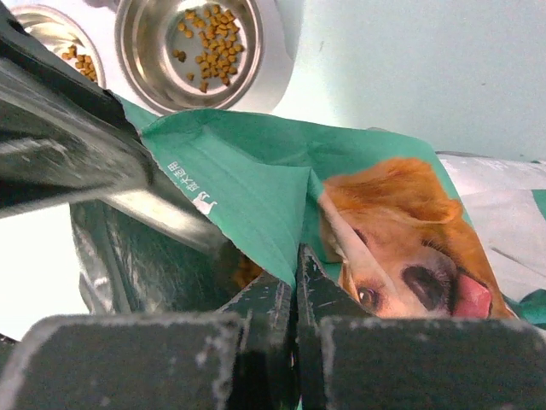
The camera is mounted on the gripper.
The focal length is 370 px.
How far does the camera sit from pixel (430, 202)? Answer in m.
0.159 m
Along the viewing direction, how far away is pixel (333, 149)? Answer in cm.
16.9 cm
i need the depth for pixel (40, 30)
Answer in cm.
35.9 cm
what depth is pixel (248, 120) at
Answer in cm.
16.2 cm
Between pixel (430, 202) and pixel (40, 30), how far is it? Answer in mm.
389 mm
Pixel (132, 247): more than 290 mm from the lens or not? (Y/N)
N
